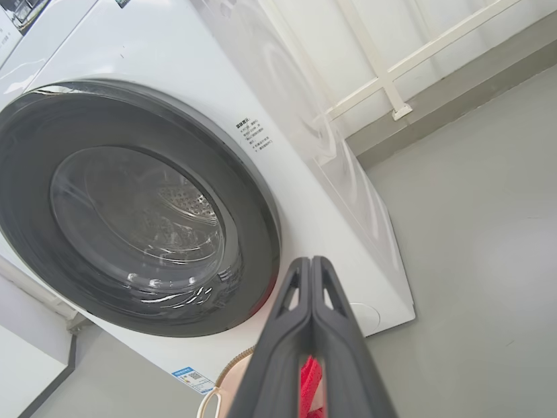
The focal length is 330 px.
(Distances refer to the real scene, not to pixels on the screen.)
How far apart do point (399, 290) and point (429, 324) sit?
104 millimetres

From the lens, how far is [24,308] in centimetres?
194.7

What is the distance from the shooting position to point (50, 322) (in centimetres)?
201.7

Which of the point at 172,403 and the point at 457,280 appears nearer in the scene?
the point at 457,280

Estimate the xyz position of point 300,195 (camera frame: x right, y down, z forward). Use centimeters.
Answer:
(3.2, -1.9, 51.2)

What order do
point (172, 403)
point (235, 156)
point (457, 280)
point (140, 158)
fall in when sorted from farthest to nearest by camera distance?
point (172, 403) → point (457, 280) → point (140, 158) → point (235, 156)

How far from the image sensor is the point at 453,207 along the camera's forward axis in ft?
2.772

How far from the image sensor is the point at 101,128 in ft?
1.538

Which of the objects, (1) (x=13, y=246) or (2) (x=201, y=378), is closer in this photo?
(1) (x=13, y=246)

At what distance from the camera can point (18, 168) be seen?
52.3cm

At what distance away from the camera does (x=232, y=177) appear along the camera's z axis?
1.518ft

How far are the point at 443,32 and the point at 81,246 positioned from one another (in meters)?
1.374

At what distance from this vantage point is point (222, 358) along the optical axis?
75.6 cm

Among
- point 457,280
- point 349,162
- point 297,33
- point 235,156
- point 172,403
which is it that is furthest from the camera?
point 297,33

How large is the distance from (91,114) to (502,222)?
2.596ft

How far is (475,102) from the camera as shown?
1.163 metres

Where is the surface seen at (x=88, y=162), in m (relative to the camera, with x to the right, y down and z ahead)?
(-0.305, -0.072, 0.556)

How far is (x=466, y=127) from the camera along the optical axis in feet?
3.642

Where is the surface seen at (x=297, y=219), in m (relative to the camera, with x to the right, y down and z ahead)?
(0.030, 0.017, 0.533)

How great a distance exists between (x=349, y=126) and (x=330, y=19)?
405 millimetres

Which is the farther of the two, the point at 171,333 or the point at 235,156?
the point at 171,333

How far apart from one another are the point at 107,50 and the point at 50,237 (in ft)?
1.181

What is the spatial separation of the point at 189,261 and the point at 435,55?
1.269 metres
